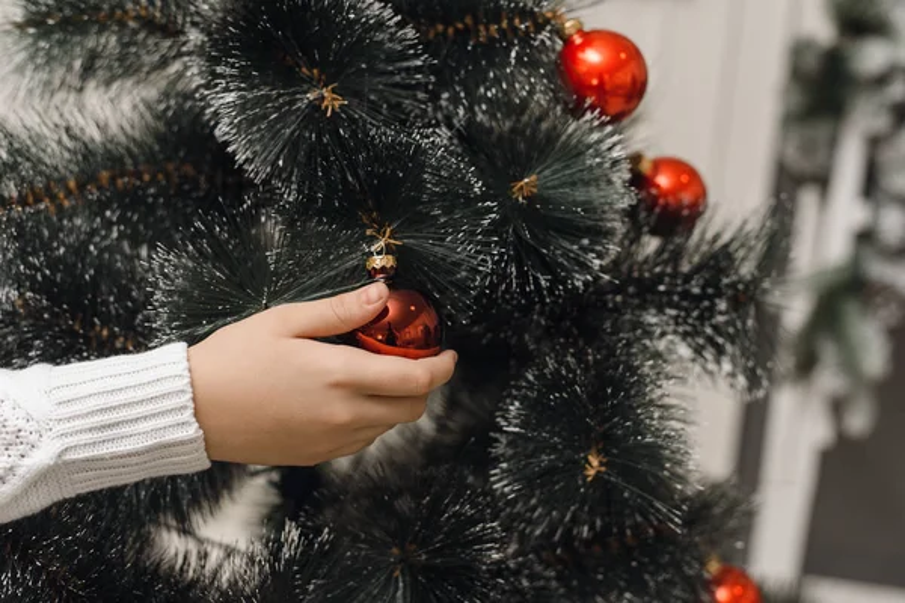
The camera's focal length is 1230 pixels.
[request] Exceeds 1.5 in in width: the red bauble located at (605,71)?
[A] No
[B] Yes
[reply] [B]
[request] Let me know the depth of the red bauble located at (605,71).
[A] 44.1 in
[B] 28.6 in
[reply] [B]
